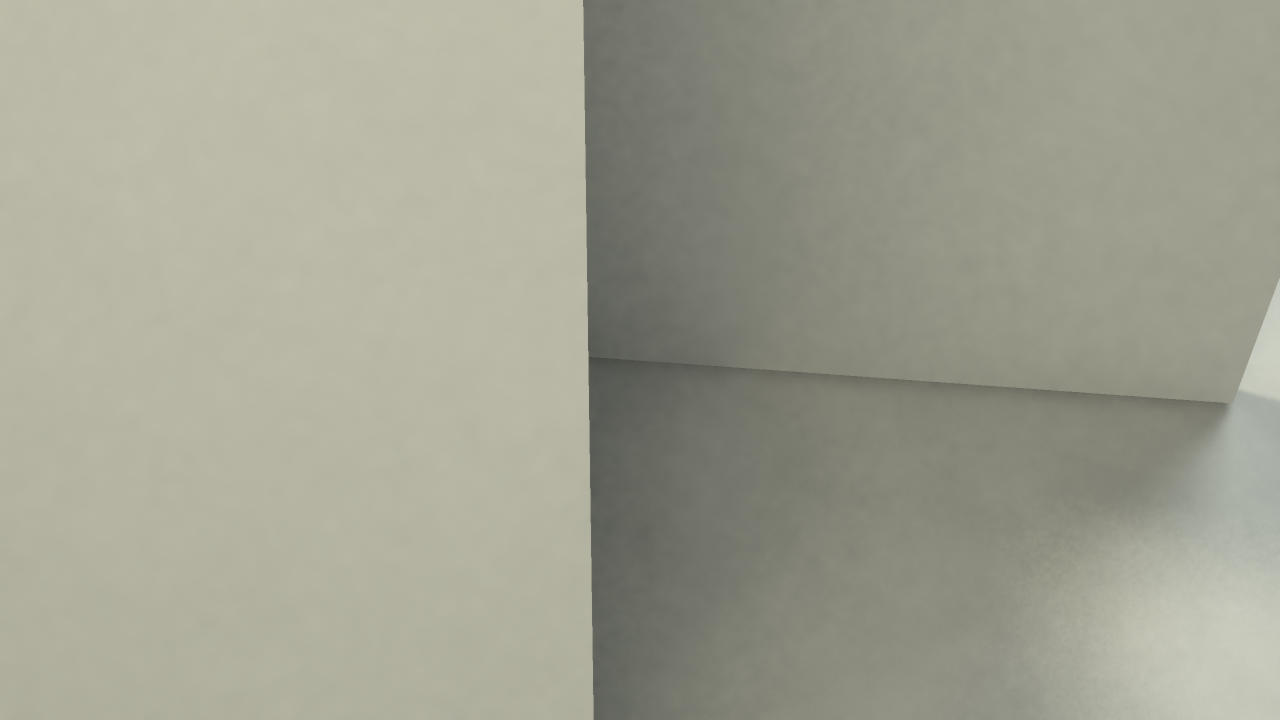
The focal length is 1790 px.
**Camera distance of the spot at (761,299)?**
86.0 cm

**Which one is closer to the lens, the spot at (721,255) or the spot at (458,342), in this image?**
the spot at (458,342)

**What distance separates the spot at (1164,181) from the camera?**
78.6 cm

